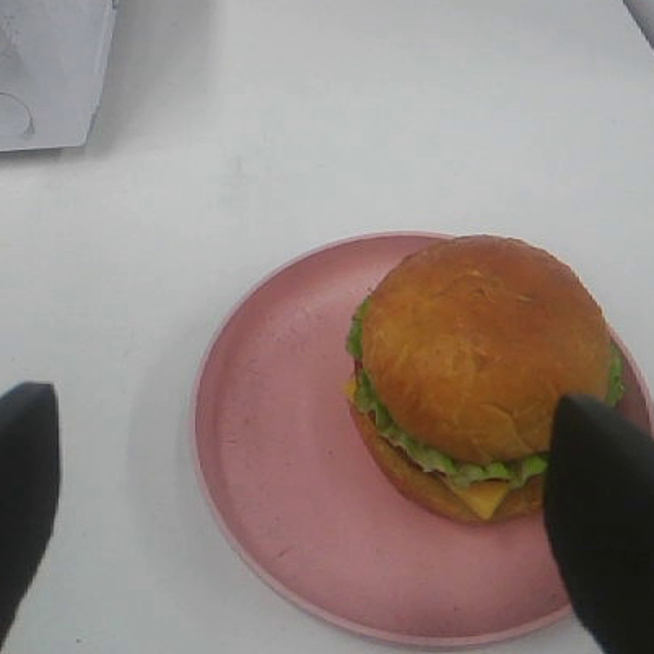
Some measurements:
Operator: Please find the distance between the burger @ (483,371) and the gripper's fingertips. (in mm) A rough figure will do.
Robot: 200
